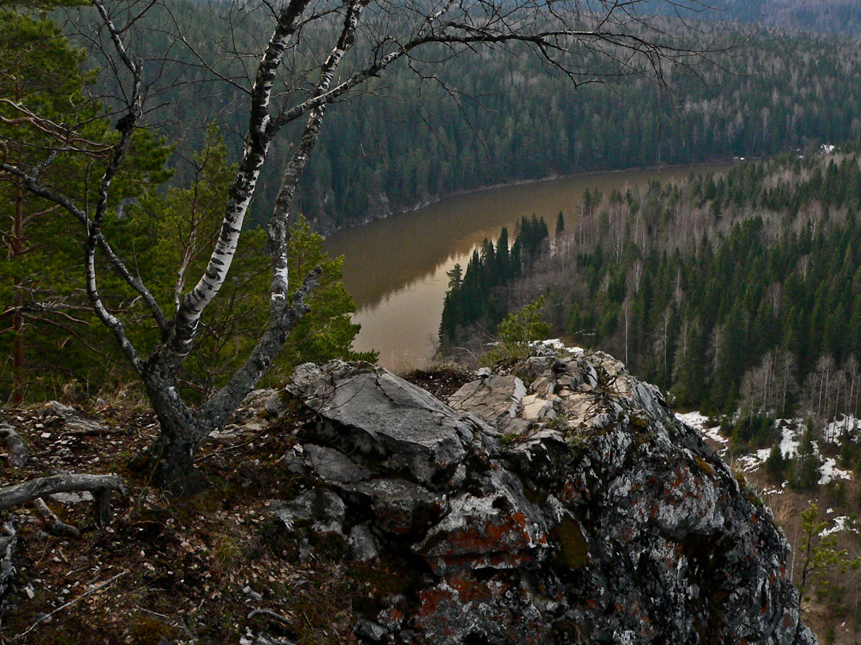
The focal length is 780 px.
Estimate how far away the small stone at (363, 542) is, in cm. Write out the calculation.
Opposite edges: (356, 524), (368, 560)
Physical size ~ 28.5 cm
Size in pixels = sqrt((368 - 356)**2 + (560 - 524)**2) = 38 px
Depth = focal length * physical size / size in pixels = 780 * 28.5 / 38 = 585.0 cm
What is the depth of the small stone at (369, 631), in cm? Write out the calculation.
Opposite edges: (356, 625), (386, 636)
Physical size ~ 21.8 cm
Size in pixels = sqrt((386 - 356)**2 + (636 - 625)**2) = 32 px
Depth = focal length * physical size / size in pixels = 780 * 21.8 / 32 = 531.4 cm
